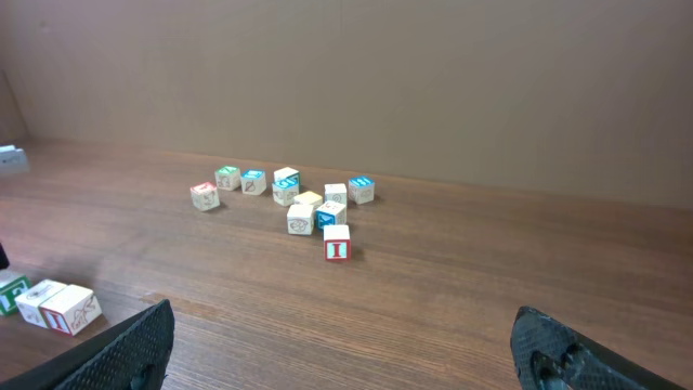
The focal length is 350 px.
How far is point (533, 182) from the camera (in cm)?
57.2
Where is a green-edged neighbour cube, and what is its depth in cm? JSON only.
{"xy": [15, 283], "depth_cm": 34.1}
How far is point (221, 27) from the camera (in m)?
0.61
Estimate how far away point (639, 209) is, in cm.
51.9
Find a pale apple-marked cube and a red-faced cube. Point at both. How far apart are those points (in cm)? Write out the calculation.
Pale apple-marked cube: pixel (203, 193), depth ≈ 51.3 cm
Red-faced cube: pixel (336, 238), depth ≈ 40.2 cm
Difference in the image plane ≈ 20.4 cm
Depth difference = 51.3 - 40.2 = 11.1 cm
Distance = sqrt(difference in the image plane^2 + depth difference^2) = sqrt(20.4^2 + 11.1^2) = 23.2 cm
